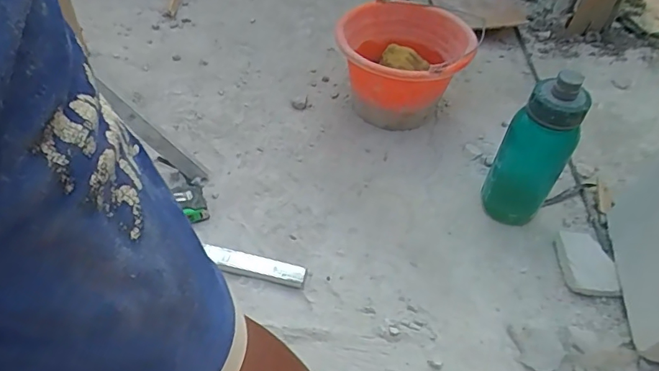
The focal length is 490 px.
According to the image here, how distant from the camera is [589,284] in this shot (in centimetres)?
74.6

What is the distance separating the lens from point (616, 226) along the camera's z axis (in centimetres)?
80.7

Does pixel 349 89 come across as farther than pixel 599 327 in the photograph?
Yes

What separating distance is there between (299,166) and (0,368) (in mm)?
721

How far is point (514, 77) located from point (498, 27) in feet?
0.55

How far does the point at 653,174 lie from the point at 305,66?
0.71 metres

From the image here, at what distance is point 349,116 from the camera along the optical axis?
98.0cm

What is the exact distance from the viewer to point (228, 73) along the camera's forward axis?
3.462ft

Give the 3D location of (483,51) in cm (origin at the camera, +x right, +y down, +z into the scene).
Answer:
(38.1, -33.1, 123.3)

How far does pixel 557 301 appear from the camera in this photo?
732mm

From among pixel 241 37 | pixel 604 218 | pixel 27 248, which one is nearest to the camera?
pixel 27 248

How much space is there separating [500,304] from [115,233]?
2.169ft

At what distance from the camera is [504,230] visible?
82.0 cm

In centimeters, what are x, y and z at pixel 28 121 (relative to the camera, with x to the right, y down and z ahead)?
(-8.9, -1.9, 14.2)

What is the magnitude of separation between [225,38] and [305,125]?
397 mm

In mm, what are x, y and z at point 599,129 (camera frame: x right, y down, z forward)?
(545, -113, 1013)

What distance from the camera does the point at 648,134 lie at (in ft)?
3.41

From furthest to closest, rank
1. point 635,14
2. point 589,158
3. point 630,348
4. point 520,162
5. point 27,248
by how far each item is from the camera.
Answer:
point 635,14 → point 589,158 → point 520,162 → point 630,348 → point 27,248

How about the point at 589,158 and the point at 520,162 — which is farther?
the point at 589,158

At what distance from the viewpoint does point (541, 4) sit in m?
1.44

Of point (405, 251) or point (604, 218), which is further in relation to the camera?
point (604, 218)

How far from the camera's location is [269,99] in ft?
3.35

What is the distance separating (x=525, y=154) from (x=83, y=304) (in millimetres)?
702
